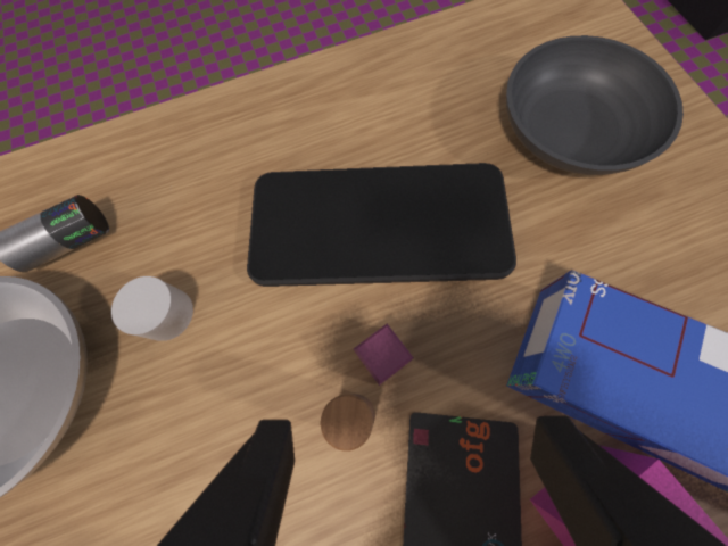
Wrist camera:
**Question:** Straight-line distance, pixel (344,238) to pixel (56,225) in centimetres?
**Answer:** 16.2

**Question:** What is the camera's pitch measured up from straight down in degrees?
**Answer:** 19

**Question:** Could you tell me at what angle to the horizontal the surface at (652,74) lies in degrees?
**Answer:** 74

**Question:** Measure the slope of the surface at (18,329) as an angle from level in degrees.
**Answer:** 0

